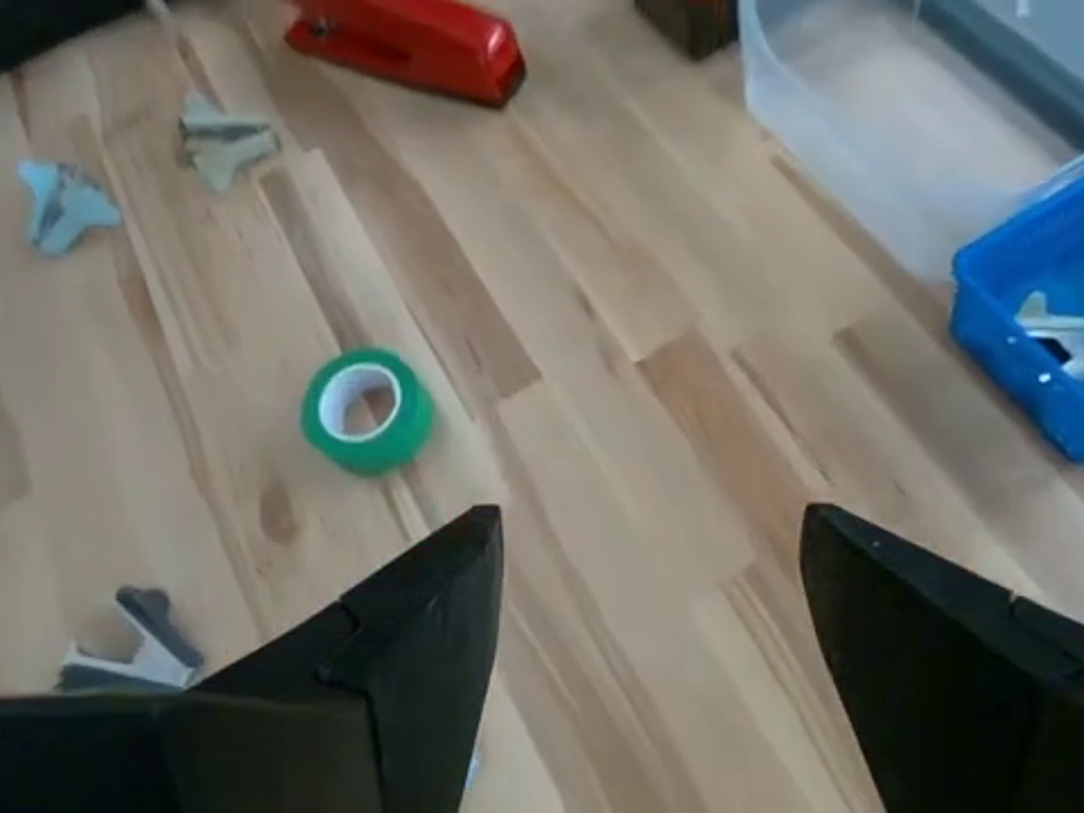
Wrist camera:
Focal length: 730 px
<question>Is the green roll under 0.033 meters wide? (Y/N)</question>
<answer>N.</answer>
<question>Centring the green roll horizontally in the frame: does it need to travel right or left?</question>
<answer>Right.</answer>
